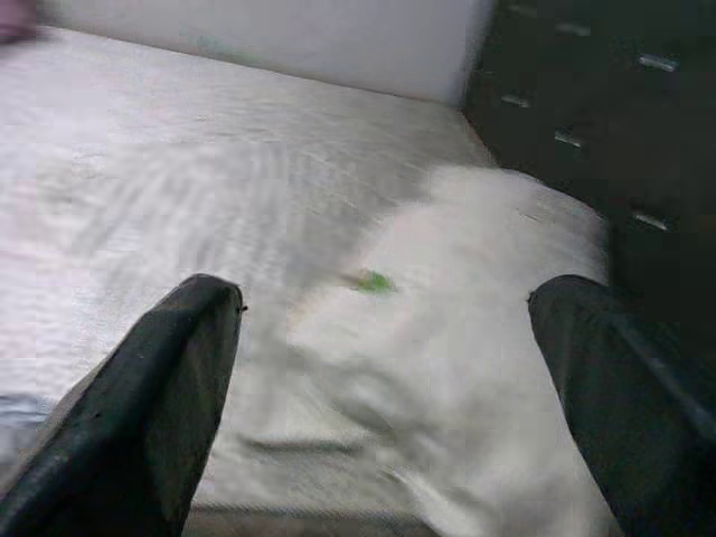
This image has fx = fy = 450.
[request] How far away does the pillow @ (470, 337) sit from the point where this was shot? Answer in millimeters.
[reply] Estimated at 440 mm.
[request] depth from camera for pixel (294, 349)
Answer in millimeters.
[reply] Depth: 476 mm.
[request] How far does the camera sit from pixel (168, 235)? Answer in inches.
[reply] 27.5 in, roughly.
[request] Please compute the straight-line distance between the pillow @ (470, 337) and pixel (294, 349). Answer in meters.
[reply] The distance is about 0.179 m.
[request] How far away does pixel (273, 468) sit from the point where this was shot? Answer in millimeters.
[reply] Its depth is about 444 mm.
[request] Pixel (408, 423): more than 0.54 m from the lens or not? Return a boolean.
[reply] false
